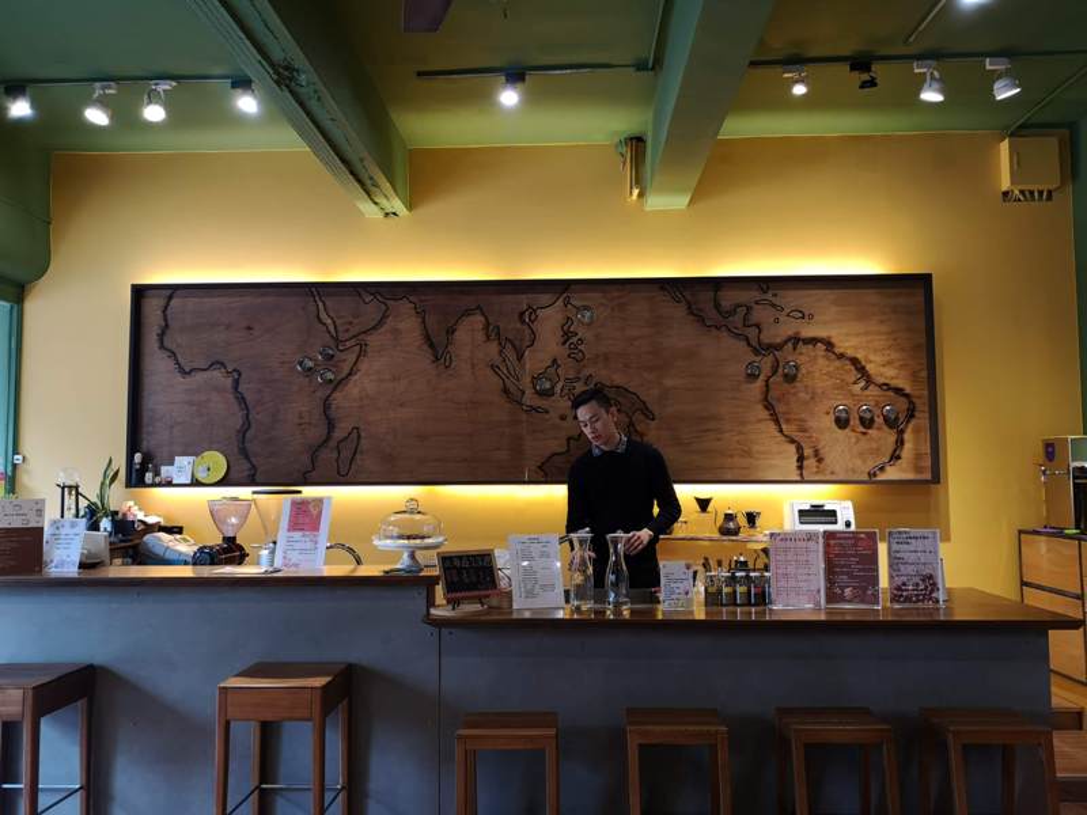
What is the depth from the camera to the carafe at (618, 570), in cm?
339.3
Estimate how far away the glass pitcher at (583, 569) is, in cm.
335.4
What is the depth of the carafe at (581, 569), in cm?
335.4
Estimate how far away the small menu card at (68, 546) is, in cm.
335.3
